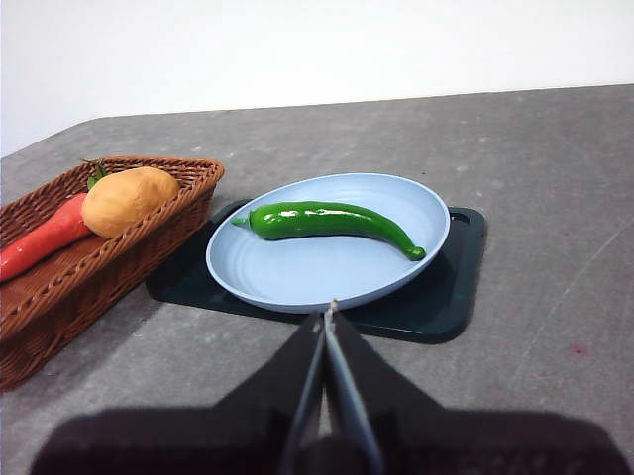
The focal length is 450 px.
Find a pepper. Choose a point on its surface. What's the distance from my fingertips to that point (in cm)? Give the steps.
Where the fingertips would meet: at (328, 343), depth ≈ 12.3 cm
Pepper: at (282, 220), depth ≈ 38.8 cm
Forward = object depth − fingertip depth = 38.8 − 12.3 = 26.5 cm
Right of the fingertips ≈ -3.8 cm
Down from the fingertips ≈ -4.4 cm
Distance = √(forward² + right² + down²) = √(26.5² + (-3.8)² + (-4.4)²) = 27.1 cm
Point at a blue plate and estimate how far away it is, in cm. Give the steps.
Pixel: (291, 276)
Edge pixels: (206, 255), (448, 230)
Apparent span = √((448 − 206)² + (255 − 230)²) = 243 px
Real span ≈ 19.0 cm
Depth = focal length × real span ÷ apparent span = 450 × 19.0 ÷ 243 = 35.2 cm
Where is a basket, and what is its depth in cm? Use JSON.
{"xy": [62, 294], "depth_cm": 29.4}
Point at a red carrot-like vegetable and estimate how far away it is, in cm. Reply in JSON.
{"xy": [64, 227], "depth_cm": 42.0}
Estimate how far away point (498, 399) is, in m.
0.244
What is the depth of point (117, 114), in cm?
92.1
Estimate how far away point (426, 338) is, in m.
0.285
